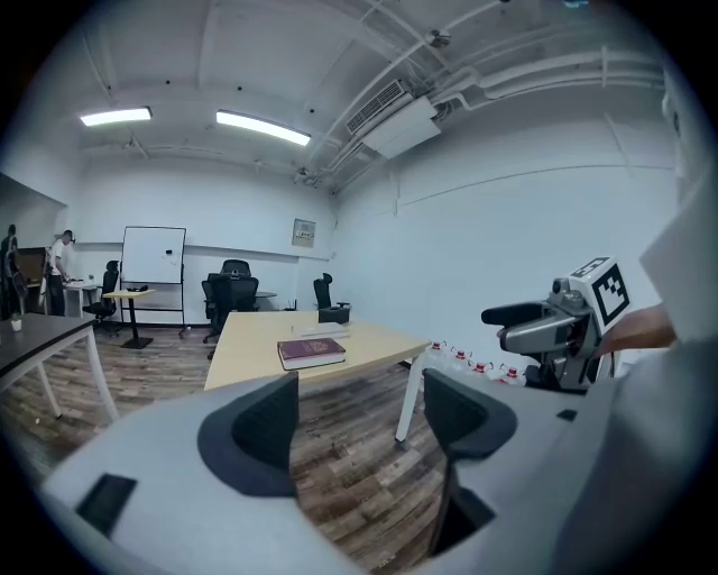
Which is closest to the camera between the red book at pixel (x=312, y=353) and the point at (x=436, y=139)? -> Comparing the red book at pixel (x=312, y=353) with the point at (x=436, y=139), the nearer to the camera is the red book at pixel (x=312, y=353).
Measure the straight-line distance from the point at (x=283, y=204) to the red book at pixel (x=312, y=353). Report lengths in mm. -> Measured point to point, the point at (x=283, y=204) and the red book at pixel (x=312, y=353) are 3360mm apart.
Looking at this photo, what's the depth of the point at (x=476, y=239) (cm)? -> The distance from the camera to the point at (x=476, y=239) is 140.5cm.
